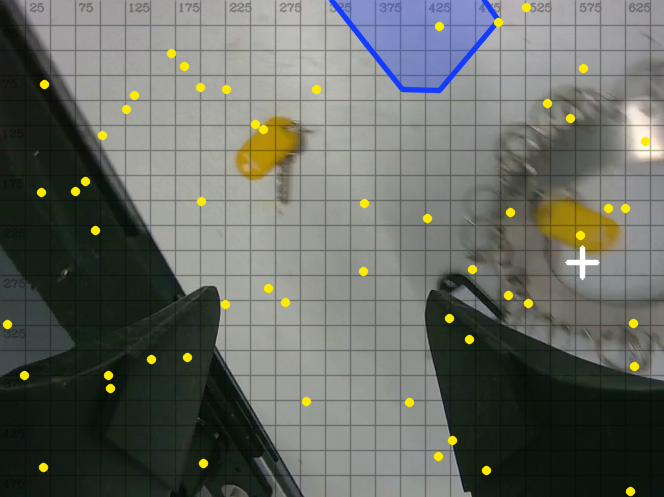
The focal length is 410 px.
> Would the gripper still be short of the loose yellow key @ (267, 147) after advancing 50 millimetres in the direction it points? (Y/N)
Y
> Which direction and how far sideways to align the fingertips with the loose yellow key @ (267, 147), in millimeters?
left 34 millimetres
